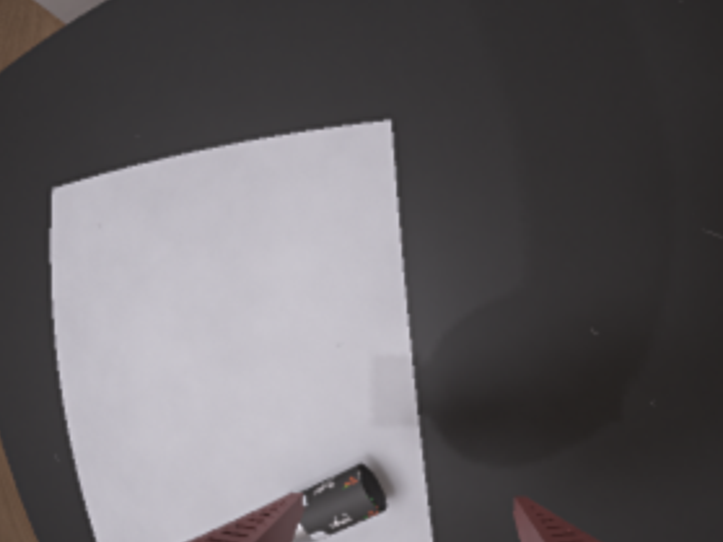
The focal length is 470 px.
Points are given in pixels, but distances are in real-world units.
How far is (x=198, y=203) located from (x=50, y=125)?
14.8 centimetres

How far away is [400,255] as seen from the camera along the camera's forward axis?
223mm

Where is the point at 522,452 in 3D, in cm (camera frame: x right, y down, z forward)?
(7.7, 9.0, 20.9)

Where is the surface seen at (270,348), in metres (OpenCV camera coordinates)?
(-0.046, 0.038, 0.231)

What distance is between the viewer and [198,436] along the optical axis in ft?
0.773

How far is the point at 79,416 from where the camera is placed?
251 mm

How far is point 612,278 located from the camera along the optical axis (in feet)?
0.677

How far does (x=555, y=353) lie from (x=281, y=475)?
0.152m

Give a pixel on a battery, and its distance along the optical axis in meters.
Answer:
(340, 504), 0.195 meters

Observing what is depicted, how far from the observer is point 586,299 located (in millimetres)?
208

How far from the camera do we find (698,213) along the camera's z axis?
0.655 ft

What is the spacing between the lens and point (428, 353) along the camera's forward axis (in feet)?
0.720

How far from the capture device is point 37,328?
26.1 cm
